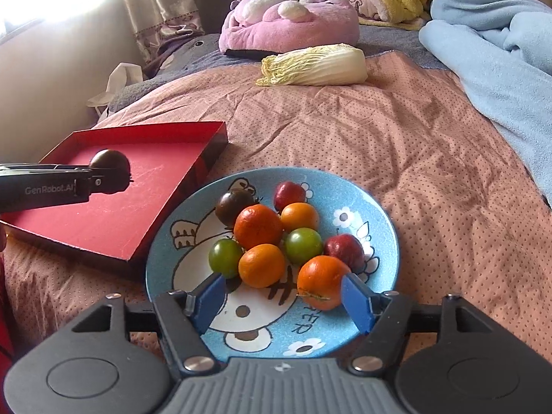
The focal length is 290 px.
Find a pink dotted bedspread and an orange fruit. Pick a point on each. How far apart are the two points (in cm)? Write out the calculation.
Pink dotted bedspread: pixel (418, 145), depth ≈ 31.2 cm
Orange fruit: pixel (321, 282), depth ≈ 18.1 cm
Offset across the image ≈ 18.8 cm
Depth offset = 31.2 - 18.1 = 13.1 cm
Total distance = √(offset across the image² + depth offset²) = √(18.8² + 13.1²) = 22.9 cm
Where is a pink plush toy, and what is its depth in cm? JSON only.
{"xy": [288, 21], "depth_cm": 52.7}
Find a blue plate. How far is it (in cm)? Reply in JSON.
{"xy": [380, 217], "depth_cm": 23.0}
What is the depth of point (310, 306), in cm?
19.3
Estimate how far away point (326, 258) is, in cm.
19.2
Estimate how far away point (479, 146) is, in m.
0.318
